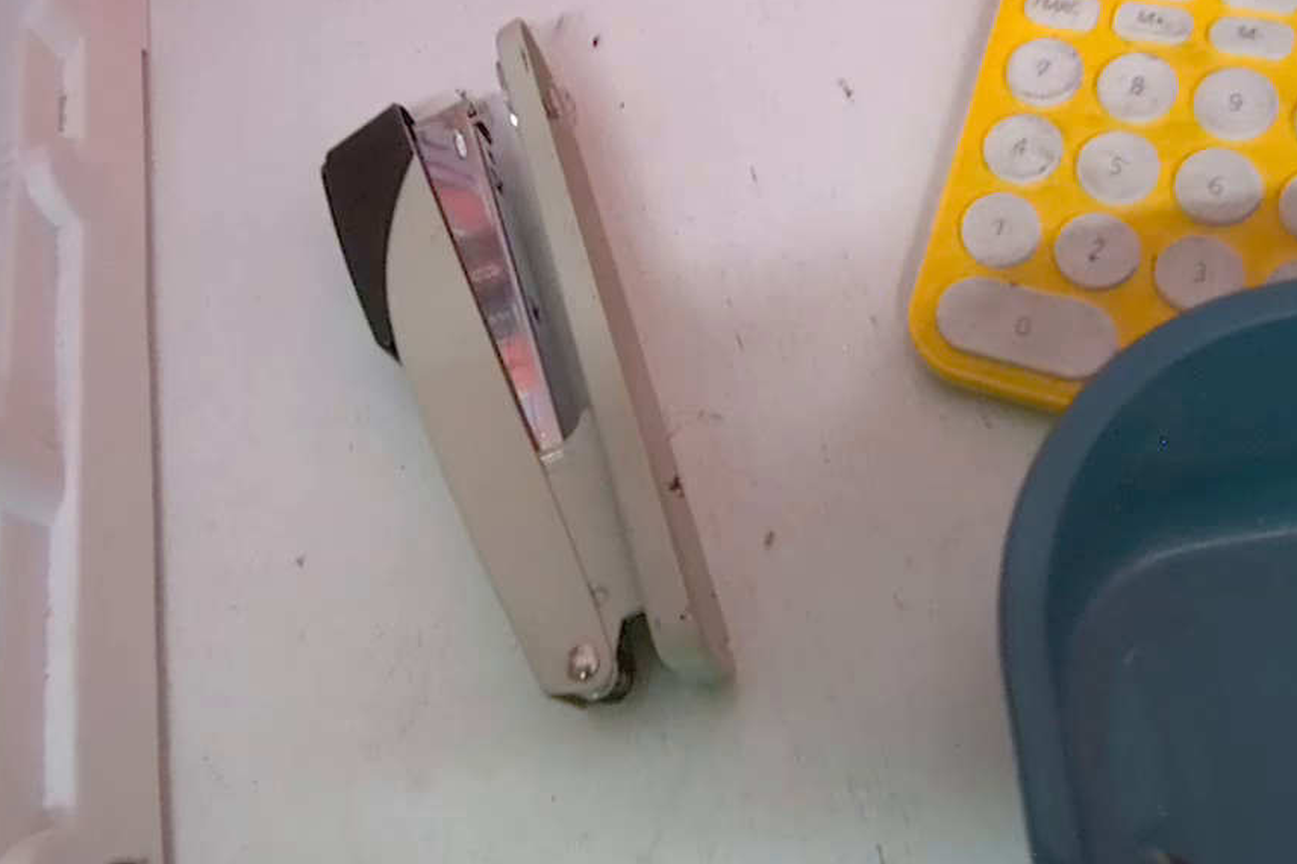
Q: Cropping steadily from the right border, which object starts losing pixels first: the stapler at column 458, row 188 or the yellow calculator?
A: the yellow calculator
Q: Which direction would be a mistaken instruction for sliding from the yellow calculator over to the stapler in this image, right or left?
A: right
